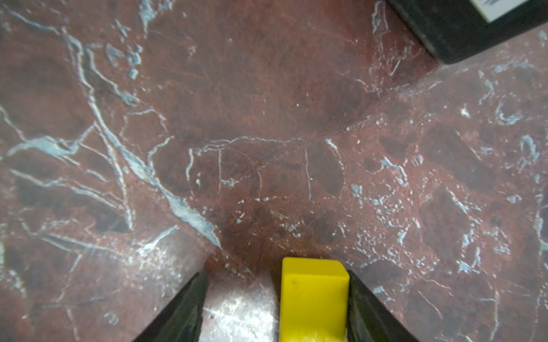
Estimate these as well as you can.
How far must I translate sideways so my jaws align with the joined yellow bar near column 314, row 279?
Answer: Right 1.8 centimeters.
